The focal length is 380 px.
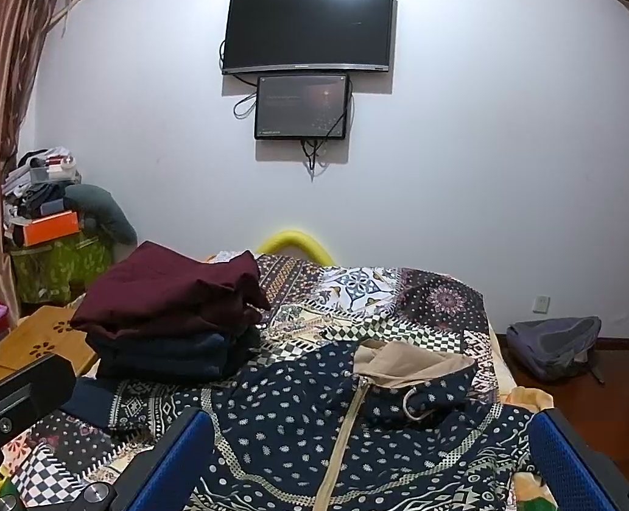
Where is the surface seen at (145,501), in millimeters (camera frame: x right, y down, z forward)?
(-40, 52, 64)

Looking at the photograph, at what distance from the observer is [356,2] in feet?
4.337

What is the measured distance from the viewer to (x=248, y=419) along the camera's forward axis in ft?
1.424

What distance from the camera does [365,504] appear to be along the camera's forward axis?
0.286 meters

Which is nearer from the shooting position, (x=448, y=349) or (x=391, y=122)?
(x=448, y=349)

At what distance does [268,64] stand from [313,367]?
52.93 inches

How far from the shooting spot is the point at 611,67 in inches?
48.57

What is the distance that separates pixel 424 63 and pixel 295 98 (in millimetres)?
561

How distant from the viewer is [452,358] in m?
0.557

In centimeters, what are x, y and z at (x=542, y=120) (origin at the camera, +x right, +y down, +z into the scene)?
(98.2, -65.0, 138.5)

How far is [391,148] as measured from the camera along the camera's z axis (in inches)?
60.29

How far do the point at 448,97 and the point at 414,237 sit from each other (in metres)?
0.648

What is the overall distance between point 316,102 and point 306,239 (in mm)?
599

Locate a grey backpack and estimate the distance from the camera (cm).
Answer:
[554,344], 133.0 cm

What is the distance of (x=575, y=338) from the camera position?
131.9 cm

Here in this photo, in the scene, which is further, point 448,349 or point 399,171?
point 399,171

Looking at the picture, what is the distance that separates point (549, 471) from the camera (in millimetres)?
78

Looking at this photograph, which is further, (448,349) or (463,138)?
(463,138)
